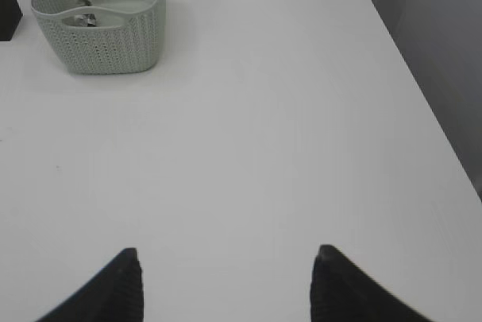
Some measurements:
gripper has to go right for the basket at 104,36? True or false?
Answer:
false
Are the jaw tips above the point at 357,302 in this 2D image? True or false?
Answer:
true
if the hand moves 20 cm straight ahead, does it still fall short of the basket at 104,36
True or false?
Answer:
true
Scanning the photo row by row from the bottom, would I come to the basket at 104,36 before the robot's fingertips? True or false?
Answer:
false
